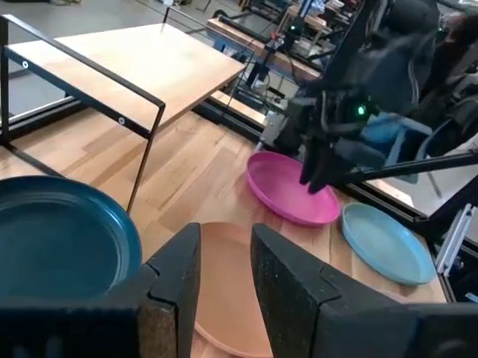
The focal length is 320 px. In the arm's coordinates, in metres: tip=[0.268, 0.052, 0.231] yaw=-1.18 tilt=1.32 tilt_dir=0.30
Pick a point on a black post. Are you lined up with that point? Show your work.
Black post: pixel (4, 80)
Going straight down, the gripper lands: below the picture
Gap right in the picture ≈ -0.217 m
Gap up in the picture ≈ 0.305 m
Picture right, in the arm's axes = (cos(yaw), sin(yaw)) = (cos(-1.18), sin(-1.18)) = (0.381, -0.925)
Picture up, in the arm's axes = (-sin(yaw), cos(yaw)) = (0.925, 0.381)
Move = gap right × picture right + gap up × picture up = -0.217 × (0.381, -0.925) + 0.305 × (0.925, 0.381) = (0.199, 0.317) m
Goal = tip + move = (0.268, 0.052) + (0.199, 0.317) = (0.467, 0.369) m
Length of the move = √(0.199² + 0.317²) = 0.374 m
Lined up (within 0.02 m)? 0.374 ≥ 0.02, so no
